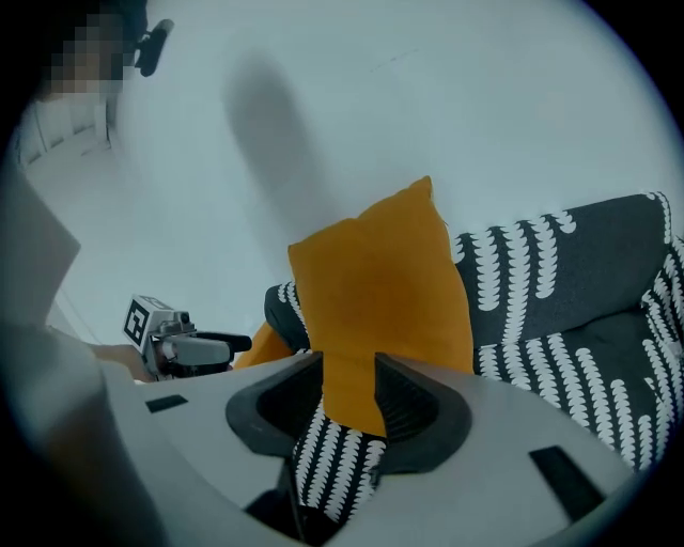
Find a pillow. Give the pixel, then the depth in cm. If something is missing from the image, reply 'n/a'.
(384, 287), 26.0 centimetres
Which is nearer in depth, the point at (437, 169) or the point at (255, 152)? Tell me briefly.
That's the point at (437, 169).
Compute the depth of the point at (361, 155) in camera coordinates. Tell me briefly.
Roughly 27.9 centimetres.
